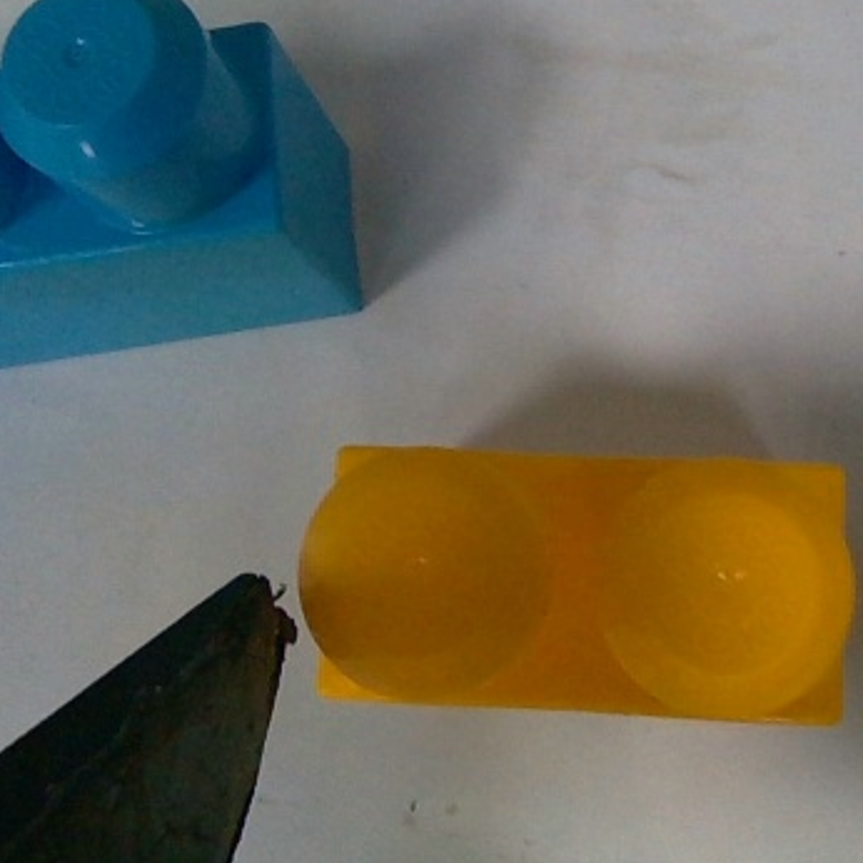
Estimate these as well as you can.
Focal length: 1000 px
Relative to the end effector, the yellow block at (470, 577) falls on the left.
